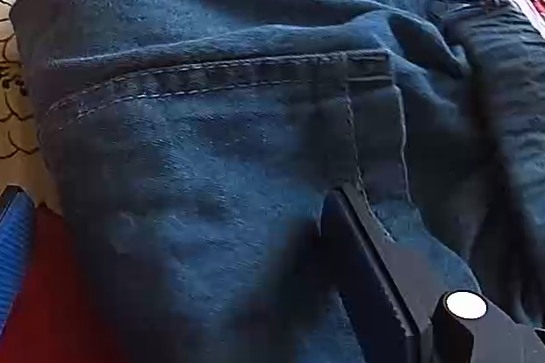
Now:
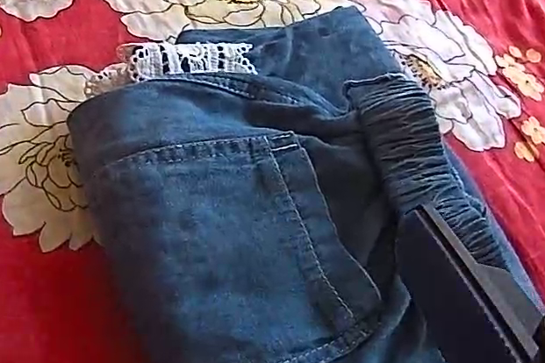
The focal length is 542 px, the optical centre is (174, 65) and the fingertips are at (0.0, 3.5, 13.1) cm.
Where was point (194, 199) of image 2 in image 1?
[220, 165]
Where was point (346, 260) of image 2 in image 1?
[440, 258]
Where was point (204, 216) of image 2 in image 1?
[237, 195]
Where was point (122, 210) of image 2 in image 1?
[99, 171]
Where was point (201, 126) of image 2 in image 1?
[229, 35]
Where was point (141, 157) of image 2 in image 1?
[131, 83]
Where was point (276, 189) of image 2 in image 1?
[339, 154]
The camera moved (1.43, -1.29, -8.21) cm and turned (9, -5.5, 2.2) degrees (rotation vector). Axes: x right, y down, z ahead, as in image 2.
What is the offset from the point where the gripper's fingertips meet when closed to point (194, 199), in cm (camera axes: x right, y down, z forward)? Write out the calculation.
Same point in image 1: (220, 165)
Lens distortion: small
Without the rotation = (220, 165) rotated by (-9, 5.5, -2.2) degrees = (282, 256)
Disparity in x = 282 - 194 = 88 px
Pixels from centre = 282 - 174 = 108 px
Depth = (focal length × move right - pixels from centre × move ahead) / disparity = (542 × 1.43 - 108 × (-8.21)) / 88 = (775.06 - (-886.68)) / 88 = 1661.74 / 88 = 18.9 cm
Right of the camera = (x - centre x) × depth / focal length = (194 - 174) × 18.9 / 542 = 0.7 cm
Down from the camera = (y - centre y) × depth / focal length = (199 - 65) × 18.9 / 542 = 4.7 cm
Offset = (right, down, depth) - fingertips = (0.7, 4.7, 18.9) - (0.0, 3.5, 13.1) = (0.7, 1.2, 5.8) cm
If I closed now, would that point be between the fingertips? no
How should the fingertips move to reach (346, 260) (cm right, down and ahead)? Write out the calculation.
Same point in image 1: (440, 258)
Lens distortion: large, but it mostly cancels out here
Without the rotation = (440, 258) rotated by (-9, 5.5, -2.2) degrees = (541, 362)
Disparity in x = 541 - 346 = 195 px
Pixels from centre = 541 - 174 = 367 px
Depth = (focal length × move right - pixels from centre × move ahead) / disparity = (542 × 1.43 - 367 × (-8.21)) / 195 = (775.06 - (-3013.07)) / 195 = 3788.13 / 195 = 19.4 cm
Right of the camera ≈ 6.7 cm
Down from the camera ≈ 7.6 cm
Offset = (right, down, depth) - fingertips = (6.7, 7.6, 19.4) - (0.0, 3.5, 13.1) = (6.7, 4.1, 6.3) cm
If I closed now, would that point be between the fingertips? no
